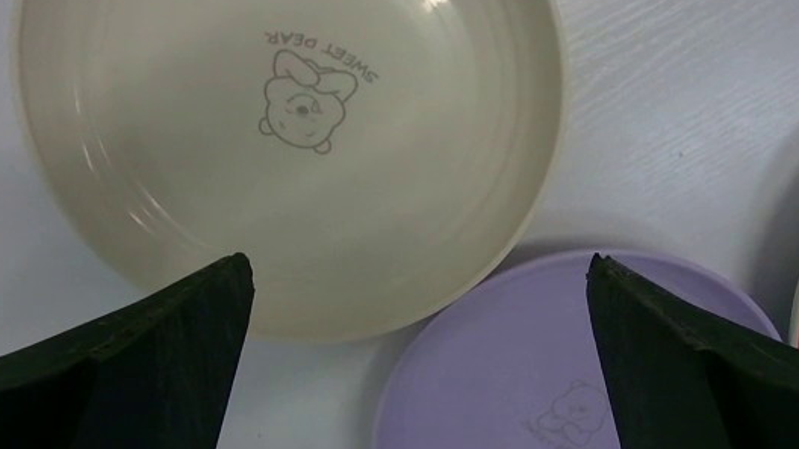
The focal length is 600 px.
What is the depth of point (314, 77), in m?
0.234
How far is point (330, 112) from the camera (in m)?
0.239
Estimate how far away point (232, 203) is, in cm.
24.6
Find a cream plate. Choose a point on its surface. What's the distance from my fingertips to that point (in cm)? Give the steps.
Where the fingertips would meet: at (417, 270), depth ≈ 14.9 cm
Cream plate: at (288, 61), depth ≈ 23.1 cm
Forward = object depth − fingertip depth = 23.1 − 14.9 = 8.2 cm
Right of the fingertips ≈ -5.4 cm
Down from the fingertips ≈ -7.2 cm
Total distance = √(forward² + right² + down²) = √(8.2² + (-5.4)² + (-7.2)²) = 12.2 cm
